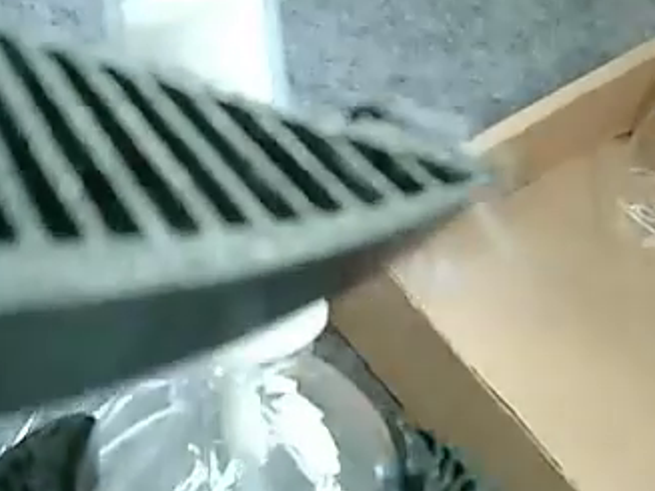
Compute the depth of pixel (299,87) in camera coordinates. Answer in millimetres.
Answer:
The camera sees pixel (299,87) at a depth of 314 millimetres.
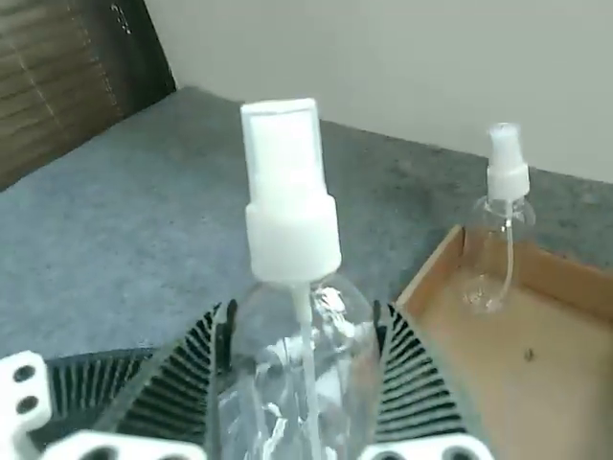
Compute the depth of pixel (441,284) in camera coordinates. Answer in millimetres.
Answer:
The camera sees pixel (441,284) at a depth of 340 millimetres.
